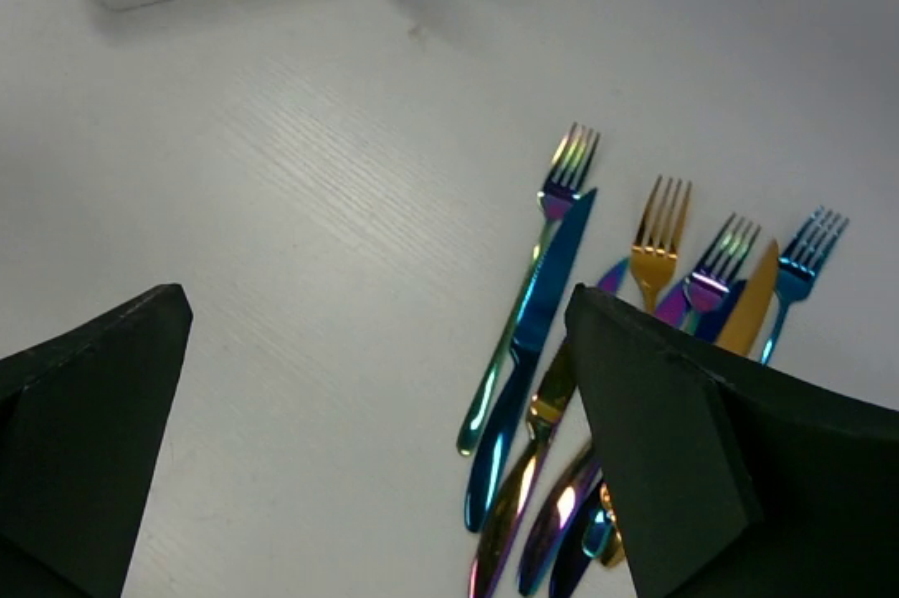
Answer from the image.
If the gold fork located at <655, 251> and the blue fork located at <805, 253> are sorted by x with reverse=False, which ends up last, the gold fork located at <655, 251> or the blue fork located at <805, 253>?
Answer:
the blue fork
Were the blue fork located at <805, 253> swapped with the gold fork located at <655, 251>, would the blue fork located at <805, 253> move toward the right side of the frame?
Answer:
no
